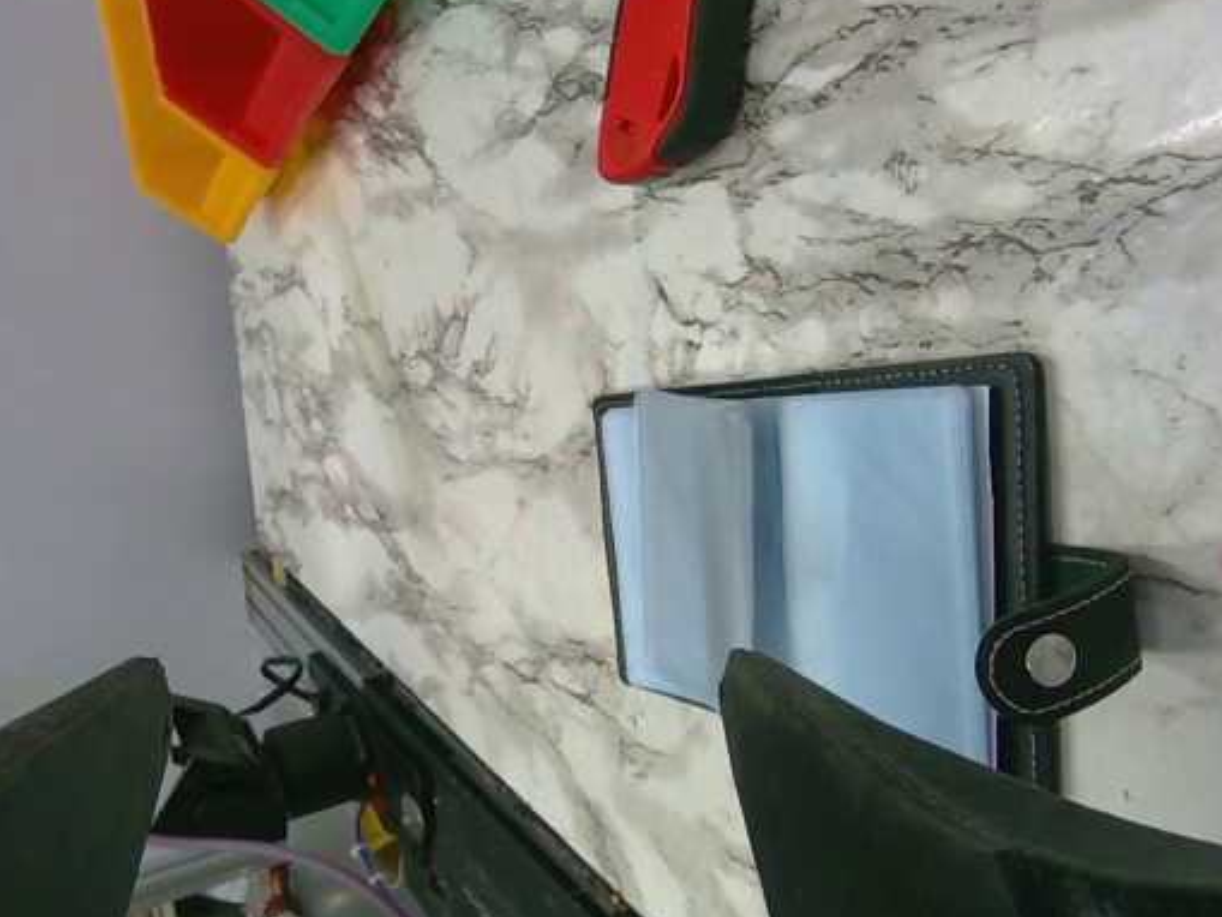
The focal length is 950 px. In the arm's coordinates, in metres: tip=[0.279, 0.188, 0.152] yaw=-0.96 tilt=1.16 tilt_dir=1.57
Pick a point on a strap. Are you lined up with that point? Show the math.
Strap: pixel (1047, 661)
Where the gripper would land, going straight down: (966, 548)
Gap right in the image ≈ 0.029 m
Gap up in the image ≈ -0.012 m
Image right, in the arm's axes = (cos(yaw), sin(yaw)) = (cos(-0.96), sin(-0.96)) = (0.574, -0.819)
Image up, in the arm's axes = (-sin(yaw), cos(yaw)) = (0.819, 0.574)
Move = gap right × image right + gap up × image up = 0.029 × (0.574, -0.819) + (-0.012) × (0.819, 0.574) = (0.007, -0.031) m
Goal = tip + move = (0.279, 0.188) + (0.007, -0.031) = (0.286, 0.157) m
Distance to move = √(0.007² + (-0.031)²) = 0.032 m
Lined up (within 0.02 m)? 0.032 ≥ 0.02, so no
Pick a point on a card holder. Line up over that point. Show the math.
Card holder: pixel (903, 579)
Where the gripper would land, going straight down: (966, 548)
Gap right in the image ≈ -0.015 m
Gap up in the image ≈ -0.013 m
Image right, in the arm's axes = (cos(yaw), sin(yaw)) = (cos(-0.96), sin(-0.96)) = (0.574, -0.819)
Image up, in the arm's axes = (-sin(yaw), cos(yaw)) = (0.819, 0.574)
Move = gap right × image right + gap up × image up = -0.015 × (0.574, -0.819) + (-0.013) × (0.819, 0.574) = (-0.019, 0.005) m
Goal = tip + move = (0.279, 0.188) + (-0.019, 0.005) = (0.260, 0.193) m
Distance to move = √((-0.019)² + 0.005²) = 0.01965 m
Lined up before the move (within 0.02 m)? 0.01965 < 0.02, so yes
